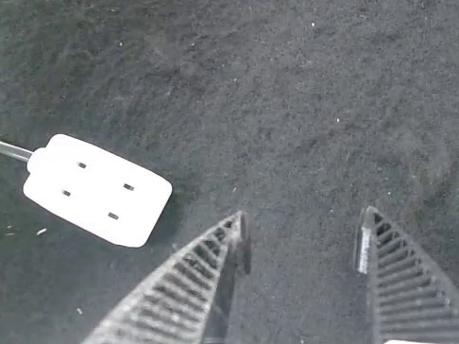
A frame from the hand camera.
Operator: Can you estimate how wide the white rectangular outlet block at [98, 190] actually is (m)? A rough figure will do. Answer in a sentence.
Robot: A grasp on the white rectangular outlet block at [98, 190] requires a jaw opening of about 0.03 meters.
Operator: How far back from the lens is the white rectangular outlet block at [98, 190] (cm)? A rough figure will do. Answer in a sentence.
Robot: The depth of the white rectangular outlet block at [98, 190] is 16 centimeters.
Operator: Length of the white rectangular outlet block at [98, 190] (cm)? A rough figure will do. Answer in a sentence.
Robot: Along its longest axis, the white rectangular outlet block at [98, 190] measures 5 centimeters.
